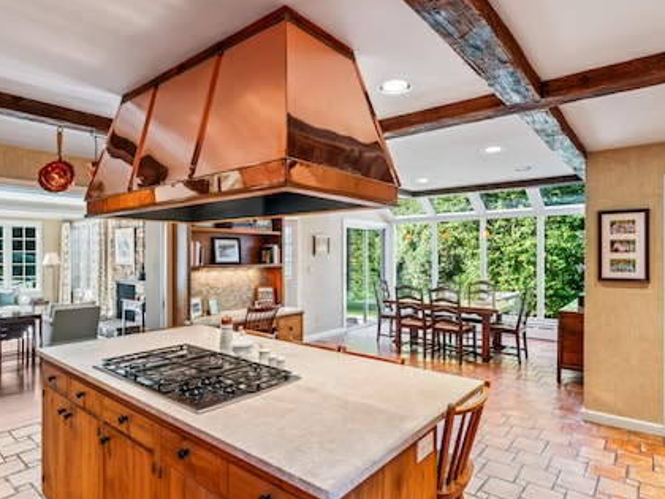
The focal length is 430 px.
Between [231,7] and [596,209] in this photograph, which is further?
[596,209]

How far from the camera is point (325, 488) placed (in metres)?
1.09

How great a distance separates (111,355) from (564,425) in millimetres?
3629

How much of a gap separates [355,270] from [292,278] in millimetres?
1952

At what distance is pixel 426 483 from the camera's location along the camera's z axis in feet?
5.27

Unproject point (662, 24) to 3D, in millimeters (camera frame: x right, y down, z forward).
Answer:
(1347, -919, 1769)

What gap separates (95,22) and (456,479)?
7.83ft

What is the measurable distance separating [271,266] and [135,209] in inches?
143

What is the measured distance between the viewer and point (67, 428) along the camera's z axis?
87.1 inches

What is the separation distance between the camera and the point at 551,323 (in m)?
7.27

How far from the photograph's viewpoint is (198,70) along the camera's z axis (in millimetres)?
1991

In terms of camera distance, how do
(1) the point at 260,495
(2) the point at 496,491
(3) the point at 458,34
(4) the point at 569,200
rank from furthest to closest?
(4) the point at 569,200
(2) the point at 496,491
(3) the point at 458,34
(1) the point at 260,495

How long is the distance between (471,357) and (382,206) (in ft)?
15.9

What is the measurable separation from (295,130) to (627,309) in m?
3.53

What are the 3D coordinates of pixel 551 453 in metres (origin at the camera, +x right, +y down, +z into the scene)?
(1.62, 1.51, 3.22)

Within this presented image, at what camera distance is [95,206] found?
228 centimetres

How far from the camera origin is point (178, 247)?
4.53m

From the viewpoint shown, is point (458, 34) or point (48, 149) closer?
point (458, 34)

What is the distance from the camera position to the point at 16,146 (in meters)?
3.52

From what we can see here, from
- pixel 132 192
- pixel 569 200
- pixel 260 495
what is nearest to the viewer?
pixel 260 495

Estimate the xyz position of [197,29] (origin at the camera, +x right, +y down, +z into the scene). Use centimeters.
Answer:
(-58, -93, 179)

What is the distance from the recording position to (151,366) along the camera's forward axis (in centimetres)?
214

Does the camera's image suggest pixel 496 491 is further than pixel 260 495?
Yes
